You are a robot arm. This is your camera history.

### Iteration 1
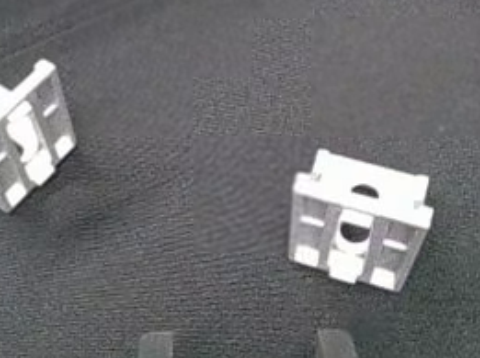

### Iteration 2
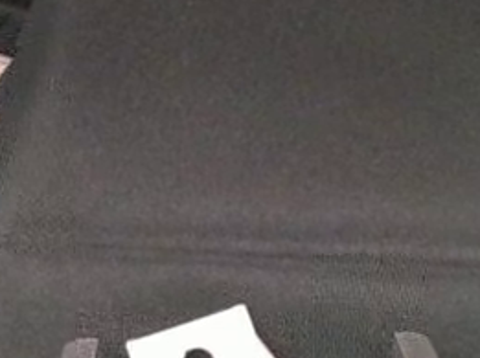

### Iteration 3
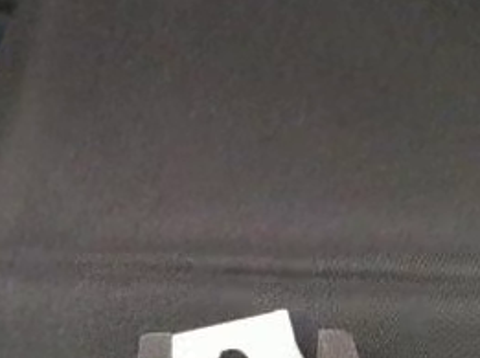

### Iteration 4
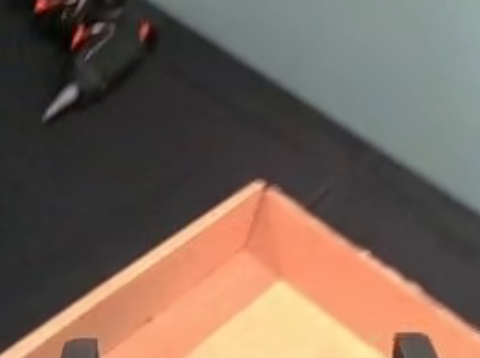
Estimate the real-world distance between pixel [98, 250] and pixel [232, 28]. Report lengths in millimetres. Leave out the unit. 565
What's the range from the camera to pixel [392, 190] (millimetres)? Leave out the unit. 420
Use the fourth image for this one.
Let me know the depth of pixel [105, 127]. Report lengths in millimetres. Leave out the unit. 399
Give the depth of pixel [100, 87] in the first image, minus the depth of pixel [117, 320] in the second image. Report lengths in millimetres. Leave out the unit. 42
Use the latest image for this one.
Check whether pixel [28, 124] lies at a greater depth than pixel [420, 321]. yes
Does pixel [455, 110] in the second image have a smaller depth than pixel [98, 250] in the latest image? yes
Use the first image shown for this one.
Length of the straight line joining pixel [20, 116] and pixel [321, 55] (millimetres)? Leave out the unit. 115
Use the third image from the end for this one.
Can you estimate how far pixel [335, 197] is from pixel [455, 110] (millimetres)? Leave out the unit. 59
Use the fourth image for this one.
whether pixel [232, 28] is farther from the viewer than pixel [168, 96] yes
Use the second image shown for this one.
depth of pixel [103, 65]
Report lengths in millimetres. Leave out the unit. 271
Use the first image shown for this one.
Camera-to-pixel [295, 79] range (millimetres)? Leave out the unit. 261
